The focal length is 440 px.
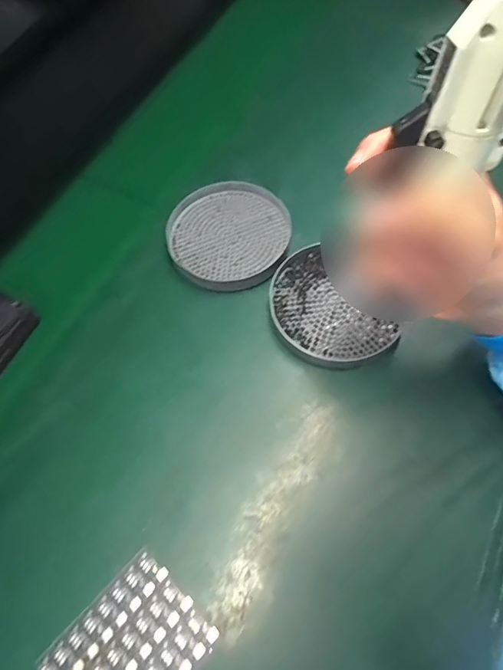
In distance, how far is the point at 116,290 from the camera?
41.1 cm

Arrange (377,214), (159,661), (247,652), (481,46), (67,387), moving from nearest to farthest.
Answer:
1. (481,46)
2. (377,214)
3. (159,661)
4. (247,652)
5. (67,387)

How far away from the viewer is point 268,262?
409 millimetres

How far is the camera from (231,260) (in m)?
0.413

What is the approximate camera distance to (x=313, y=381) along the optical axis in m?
0.377

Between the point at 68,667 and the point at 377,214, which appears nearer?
the point at 377,214

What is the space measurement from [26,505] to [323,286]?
304 millimetres

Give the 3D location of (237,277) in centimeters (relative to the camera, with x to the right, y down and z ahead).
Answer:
(-1.3, -5.2, 40.2)

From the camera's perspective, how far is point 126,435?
1.287 feet

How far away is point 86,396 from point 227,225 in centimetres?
20.7

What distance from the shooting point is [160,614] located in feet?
0.985

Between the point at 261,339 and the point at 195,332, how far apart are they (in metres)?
0.062

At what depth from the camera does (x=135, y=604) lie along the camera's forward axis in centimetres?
30.5

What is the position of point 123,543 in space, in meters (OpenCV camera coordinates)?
(-0.104, 0.170, 0.362)

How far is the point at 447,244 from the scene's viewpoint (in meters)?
0.236

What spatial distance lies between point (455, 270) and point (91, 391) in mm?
311

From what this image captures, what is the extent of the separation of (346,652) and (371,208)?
0.327 metres

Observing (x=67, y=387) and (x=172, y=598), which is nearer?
(x=172, y=598)

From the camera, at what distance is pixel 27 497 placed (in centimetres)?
35.7

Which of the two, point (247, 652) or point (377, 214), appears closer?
point (377, 214)

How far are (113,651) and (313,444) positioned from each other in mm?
194

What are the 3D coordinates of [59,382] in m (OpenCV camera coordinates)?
(-0.171, 0.043, 0.396)

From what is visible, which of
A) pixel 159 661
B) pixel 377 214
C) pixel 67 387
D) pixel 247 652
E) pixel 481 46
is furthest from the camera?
pixel 67 387
